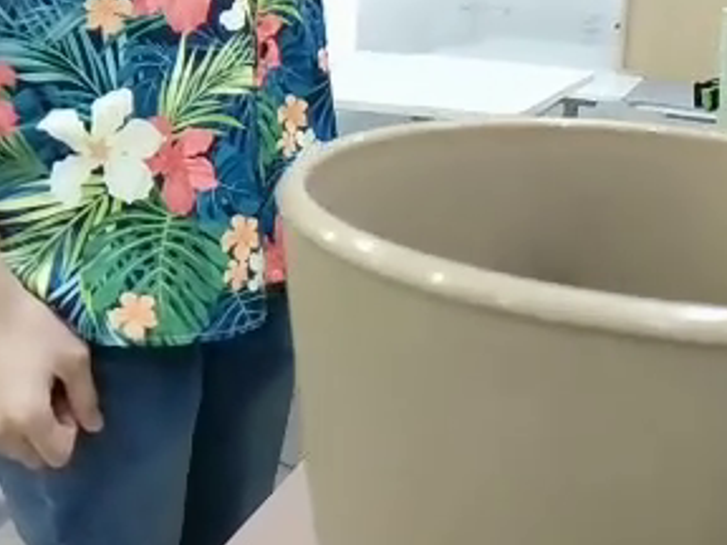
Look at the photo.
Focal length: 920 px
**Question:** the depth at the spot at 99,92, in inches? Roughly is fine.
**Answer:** Around 22in

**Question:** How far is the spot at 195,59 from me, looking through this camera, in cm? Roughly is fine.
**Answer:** Around 57cm

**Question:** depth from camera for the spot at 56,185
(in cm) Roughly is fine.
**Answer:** Around 57cm

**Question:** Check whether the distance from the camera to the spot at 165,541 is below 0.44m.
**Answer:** No

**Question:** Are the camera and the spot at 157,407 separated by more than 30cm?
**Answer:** Yes

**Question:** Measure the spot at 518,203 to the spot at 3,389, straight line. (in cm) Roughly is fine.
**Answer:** Around 51cm

